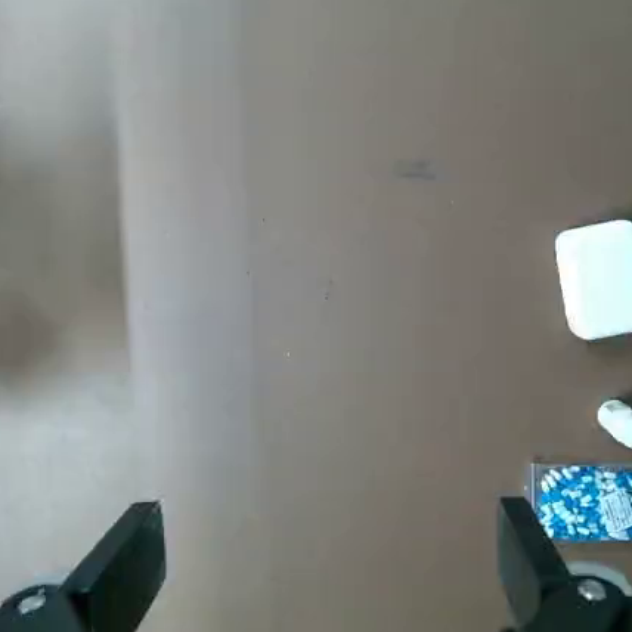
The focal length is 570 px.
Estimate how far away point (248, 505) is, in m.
0.612
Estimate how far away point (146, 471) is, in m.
0.614
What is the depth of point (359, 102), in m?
0.563
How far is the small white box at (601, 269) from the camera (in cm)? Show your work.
Real size ≈ 10.6 cm
Endpoints: (593, 225), (614, 335)
Size in pixels = sqrt((614 - 593)^2 + (335 - 225)^2) = 112 px
Distance = focal length * real size / size in pixels = 570 * 10.6 / 112 = 53.9 cm
